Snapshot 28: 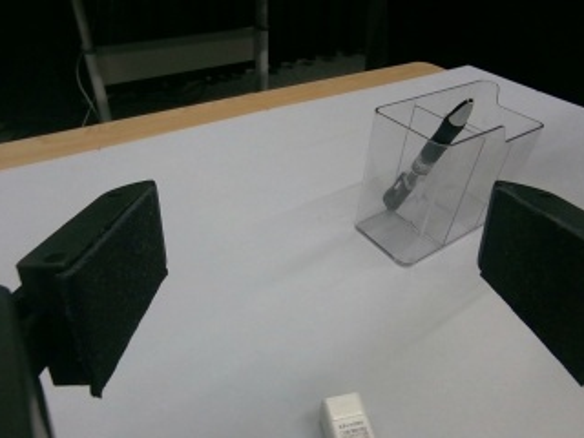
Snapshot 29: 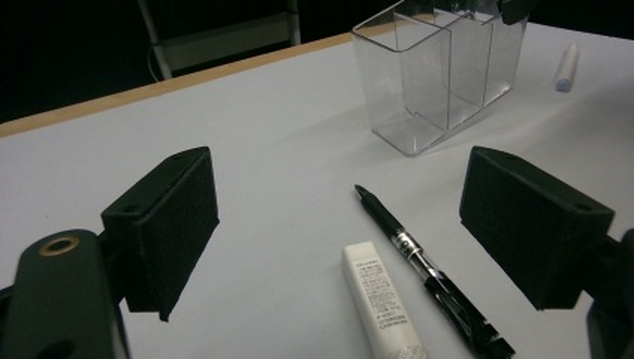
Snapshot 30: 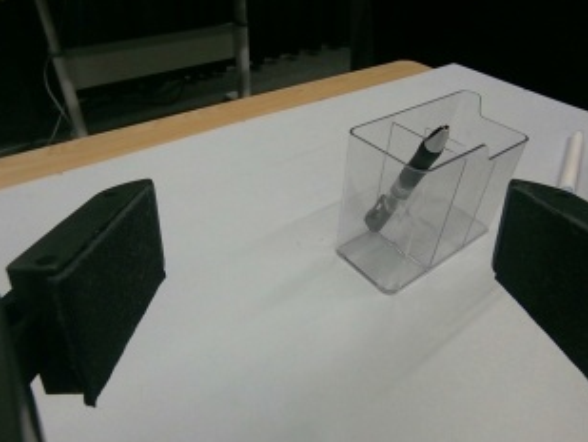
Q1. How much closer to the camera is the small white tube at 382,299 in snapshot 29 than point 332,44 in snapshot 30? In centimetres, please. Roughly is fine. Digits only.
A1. 269

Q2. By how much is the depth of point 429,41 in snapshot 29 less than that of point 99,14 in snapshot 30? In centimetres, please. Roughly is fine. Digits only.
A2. 161

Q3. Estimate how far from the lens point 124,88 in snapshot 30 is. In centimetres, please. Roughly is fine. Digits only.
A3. 221

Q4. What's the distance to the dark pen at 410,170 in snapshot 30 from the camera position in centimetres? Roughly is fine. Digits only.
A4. 23

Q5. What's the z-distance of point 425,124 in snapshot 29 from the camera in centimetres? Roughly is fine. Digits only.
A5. 27

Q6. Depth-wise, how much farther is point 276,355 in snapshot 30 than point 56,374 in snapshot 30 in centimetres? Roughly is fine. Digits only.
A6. 18

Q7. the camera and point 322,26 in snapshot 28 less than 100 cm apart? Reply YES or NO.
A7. NO

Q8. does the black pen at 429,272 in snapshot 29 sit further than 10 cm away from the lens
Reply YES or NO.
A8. YES

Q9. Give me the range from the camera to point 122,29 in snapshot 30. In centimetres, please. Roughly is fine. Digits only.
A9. 192

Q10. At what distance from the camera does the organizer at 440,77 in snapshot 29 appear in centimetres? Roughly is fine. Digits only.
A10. 25

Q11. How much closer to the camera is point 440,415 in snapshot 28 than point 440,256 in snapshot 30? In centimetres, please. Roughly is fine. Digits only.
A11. 10

